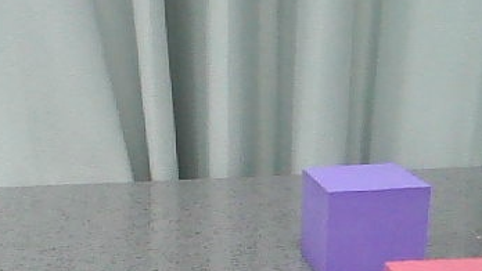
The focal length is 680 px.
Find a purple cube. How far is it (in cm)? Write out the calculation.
Location: (366, 212)
Edges: (302, 224), (427, 224)
Apparent size = 427 - 302 = 125 px
Actual size ≈ 7.8 cm
Distance from the camera = focal length · actual size / apparent size = 680 · 7.8 / 125 = 42.4 cm
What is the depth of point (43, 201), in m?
0.607
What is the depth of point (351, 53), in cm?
64.9
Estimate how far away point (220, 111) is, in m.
0.642
